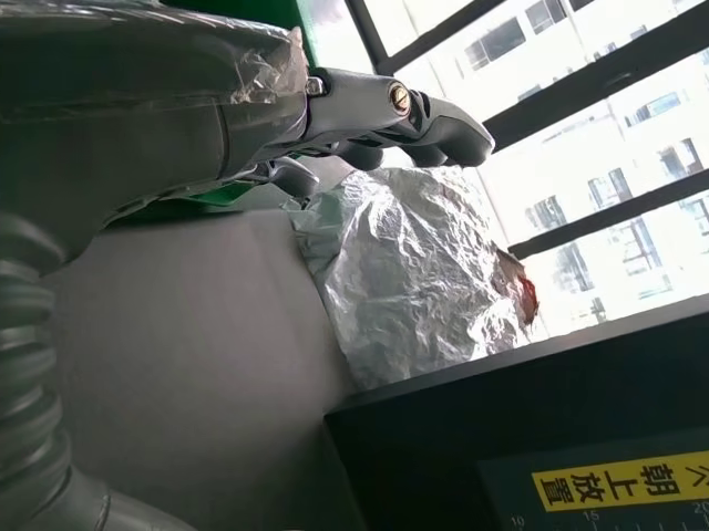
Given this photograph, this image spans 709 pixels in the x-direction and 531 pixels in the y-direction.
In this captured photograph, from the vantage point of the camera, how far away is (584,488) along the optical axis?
0.247 metres

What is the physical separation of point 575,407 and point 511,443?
4.3 cm

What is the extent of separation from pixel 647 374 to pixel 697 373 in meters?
0.020

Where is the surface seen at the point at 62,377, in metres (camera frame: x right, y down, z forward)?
(-0.123, 0.047, 0.203)

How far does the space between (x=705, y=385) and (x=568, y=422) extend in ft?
0.215

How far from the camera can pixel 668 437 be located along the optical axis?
22.3 centimetres

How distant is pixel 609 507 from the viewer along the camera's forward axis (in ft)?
0.792

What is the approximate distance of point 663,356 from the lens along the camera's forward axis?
0.220 m

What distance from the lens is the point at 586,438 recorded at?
0.243 m

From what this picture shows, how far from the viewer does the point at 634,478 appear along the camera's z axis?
9.20 inches

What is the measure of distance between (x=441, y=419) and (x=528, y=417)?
5.3 cm

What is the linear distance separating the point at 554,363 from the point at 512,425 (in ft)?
0.147

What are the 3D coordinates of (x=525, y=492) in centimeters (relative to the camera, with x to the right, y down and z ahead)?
(9.7, 12.9, 26.4)

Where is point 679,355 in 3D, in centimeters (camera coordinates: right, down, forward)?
(15.2, 4.2, 21.6)

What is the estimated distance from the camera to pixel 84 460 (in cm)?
19.8

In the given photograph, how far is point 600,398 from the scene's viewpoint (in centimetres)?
23.7

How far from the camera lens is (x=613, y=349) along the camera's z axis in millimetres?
231
